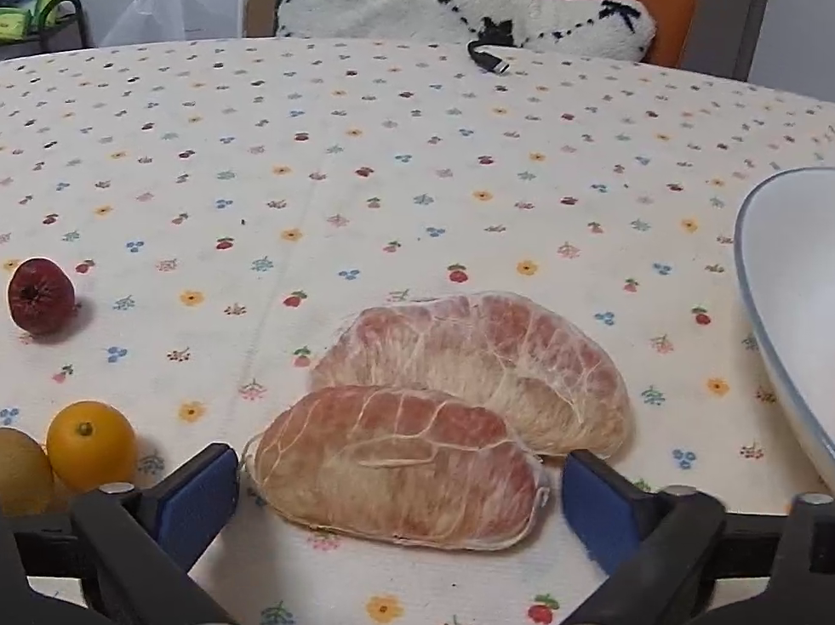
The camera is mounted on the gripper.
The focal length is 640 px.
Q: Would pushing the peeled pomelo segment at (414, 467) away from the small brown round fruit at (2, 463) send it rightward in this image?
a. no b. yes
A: b
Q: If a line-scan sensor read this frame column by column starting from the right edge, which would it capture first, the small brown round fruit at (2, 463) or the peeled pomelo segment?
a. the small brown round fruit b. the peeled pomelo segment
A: b
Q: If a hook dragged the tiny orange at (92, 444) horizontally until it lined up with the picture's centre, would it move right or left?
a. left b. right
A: b
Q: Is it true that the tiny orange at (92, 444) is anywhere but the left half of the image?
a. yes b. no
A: b
